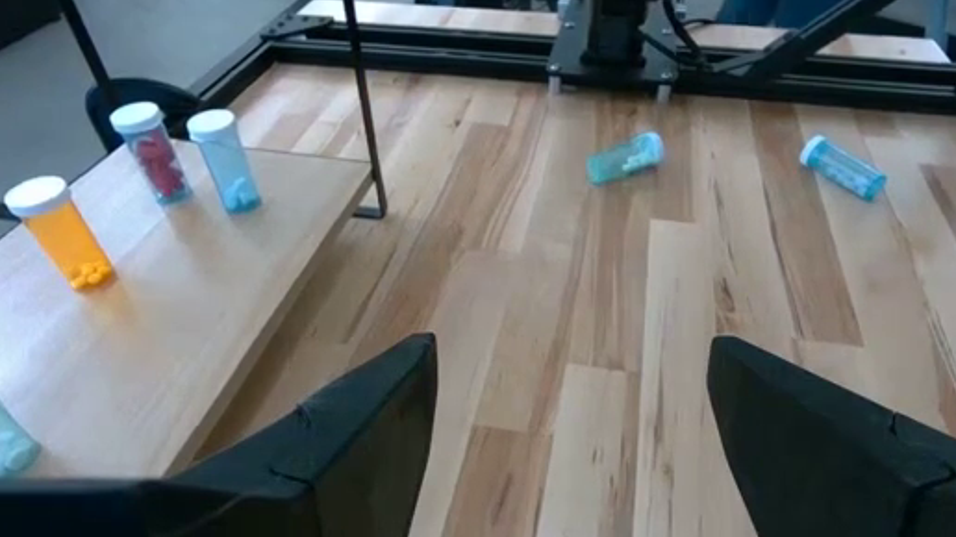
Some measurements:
Q1. Relative to the white cap seen at (x=37, y=193), is a leftward gripper move in the camera view a move toward or away from it?
A1. Toward.

Q2. Would shifting the gripper slightly rightward, as seen by the camera, bring it nearer to the white cap seen at (x=37, y=193)?
A2. No.

Q3. With two side-by-side cameras at this spot, which would have the smaller pixel offset between views: the blue bottle seen at (x=825, y=156) or the white cap seen at (x=37, y=193)?
A3. The blue bottle.

Q4. A rope from the camera is just long enough to reach the blue bottle seen at (x=825, y=156). Would it reach the white cap seen at (x=37, y=193) too?
A4. Yes.

Q5. Is it false that the blue bottle seen at (x=825, y=156) sits left of the photo's centre?
A5. Yes.

